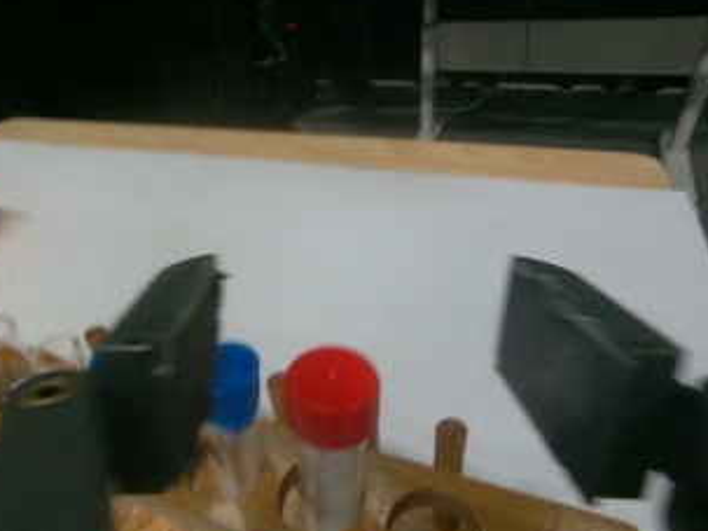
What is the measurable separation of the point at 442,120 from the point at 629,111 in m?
0.648

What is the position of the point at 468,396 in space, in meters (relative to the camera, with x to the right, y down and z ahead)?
(0.056, 0.065, 0.259)

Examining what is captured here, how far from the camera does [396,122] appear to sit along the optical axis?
1.975m

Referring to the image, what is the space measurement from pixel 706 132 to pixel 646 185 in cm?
160.7

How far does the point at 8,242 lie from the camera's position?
39.6 cm

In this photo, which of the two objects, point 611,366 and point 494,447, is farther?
point 494,447

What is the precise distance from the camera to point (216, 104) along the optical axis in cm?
161.3

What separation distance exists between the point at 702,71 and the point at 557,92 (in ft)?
2.200

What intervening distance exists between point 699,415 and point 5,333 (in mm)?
185

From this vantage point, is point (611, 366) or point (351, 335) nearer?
point (611, 366)

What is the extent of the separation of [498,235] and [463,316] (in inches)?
3.34

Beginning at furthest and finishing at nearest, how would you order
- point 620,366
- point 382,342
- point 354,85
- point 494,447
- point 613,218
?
point 354,85 → point 613,218 → point 382,342 → point 494,447 → point 620,366

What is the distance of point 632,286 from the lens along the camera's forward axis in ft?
1.026

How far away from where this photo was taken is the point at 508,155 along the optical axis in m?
0.486

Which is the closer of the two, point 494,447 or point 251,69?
point 494,447

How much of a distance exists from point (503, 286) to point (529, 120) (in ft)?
5.764

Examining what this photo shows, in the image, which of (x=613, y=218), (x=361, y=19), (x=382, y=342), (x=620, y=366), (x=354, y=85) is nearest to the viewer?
(x=620, y=366)

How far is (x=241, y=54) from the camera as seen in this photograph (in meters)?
1.601

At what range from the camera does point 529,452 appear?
0.235 metres

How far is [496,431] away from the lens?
0.244 m

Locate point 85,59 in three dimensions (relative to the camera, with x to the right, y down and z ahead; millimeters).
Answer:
(-879, -674, 1583)

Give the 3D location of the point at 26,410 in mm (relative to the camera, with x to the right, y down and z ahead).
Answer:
(-39, 17, 57)

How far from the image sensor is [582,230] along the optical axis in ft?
1.174
